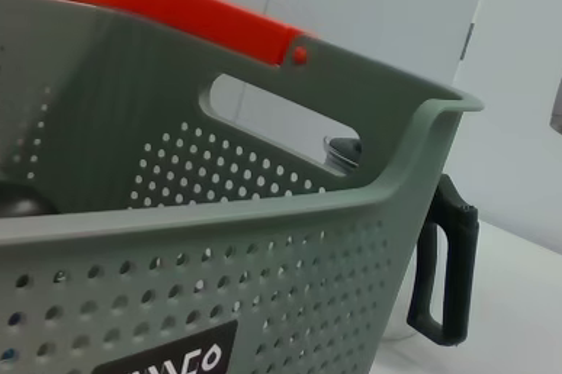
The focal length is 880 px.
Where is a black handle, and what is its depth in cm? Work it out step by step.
Pixel: (449, 212)
Edges: (434, 343), (456, 192)
Size in the image = sqrt((456 - 434)^2 + (343 - 192)^2) = 153 px
Physical size ≈ 9.9 cm
Depth = focal length * physical size / size in the image = 880 * 9.9 / 153 = 56.9 cm
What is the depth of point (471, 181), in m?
1.02
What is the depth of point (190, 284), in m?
0.27
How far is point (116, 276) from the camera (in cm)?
23.8
